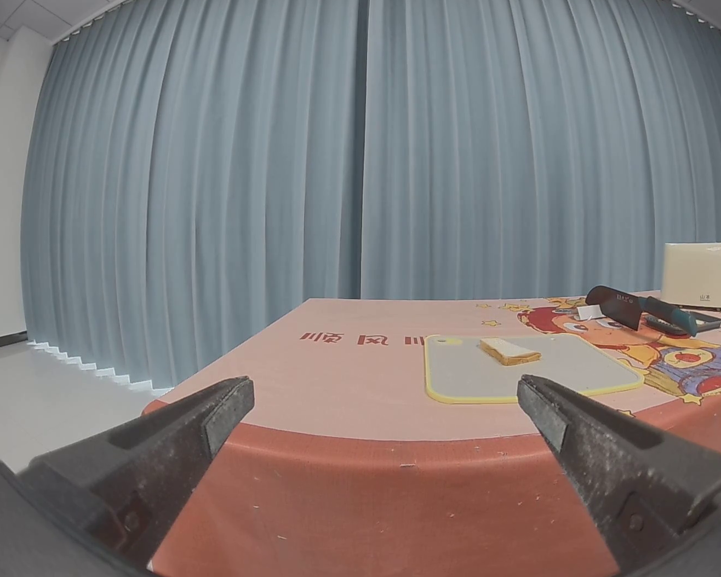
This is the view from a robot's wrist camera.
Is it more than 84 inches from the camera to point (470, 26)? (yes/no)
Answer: no
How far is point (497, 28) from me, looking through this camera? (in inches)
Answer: roughly 40.2 inches
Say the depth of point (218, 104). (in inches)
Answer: roughly 49.0 inches
